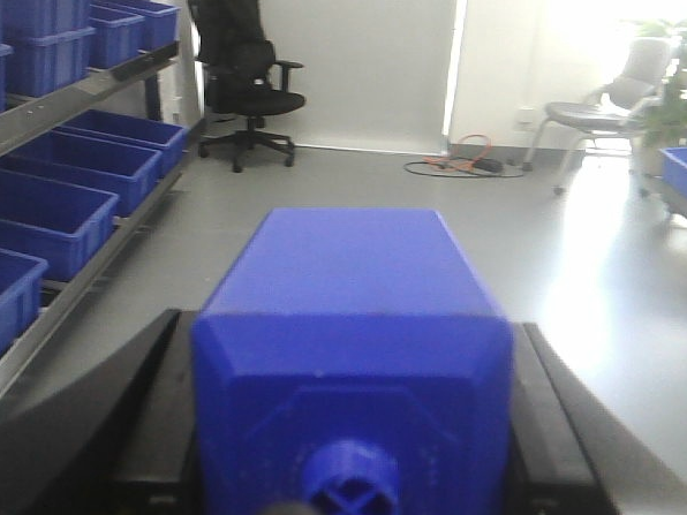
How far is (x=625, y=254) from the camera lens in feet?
8.12

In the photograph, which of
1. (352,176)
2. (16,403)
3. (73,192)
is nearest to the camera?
(16,403)

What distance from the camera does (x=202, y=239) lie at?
2.42 m

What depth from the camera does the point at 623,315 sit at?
2033mm

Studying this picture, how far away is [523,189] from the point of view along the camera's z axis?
10.353 feet

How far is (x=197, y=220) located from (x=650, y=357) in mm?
1865

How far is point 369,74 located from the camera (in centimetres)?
348.6

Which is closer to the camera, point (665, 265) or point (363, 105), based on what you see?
point (665, 265)

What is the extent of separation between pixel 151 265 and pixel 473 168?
6.695ft

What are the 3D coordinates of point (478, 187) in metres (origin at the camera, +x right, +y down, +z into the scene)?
(0.749, -0.390, 3.147)

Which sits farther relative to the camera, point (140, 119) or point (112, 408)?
point (140, 119)

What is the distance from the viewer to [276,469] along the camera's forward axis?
0.07m

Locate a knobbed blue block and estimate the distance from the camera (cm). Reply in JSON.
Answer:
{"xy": [354, 385], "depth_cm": 7.1}

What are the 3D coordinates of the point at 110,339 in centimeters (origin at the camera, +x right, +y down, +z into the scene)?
(-71.7, 25.1, 176.2)

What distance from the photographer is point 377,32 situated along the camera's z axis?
3387 millimetres

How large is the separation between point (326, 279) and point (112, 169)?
2.40 meters

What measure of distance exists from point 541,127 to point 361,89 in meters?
1.11

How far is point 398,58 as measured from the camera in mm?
3434
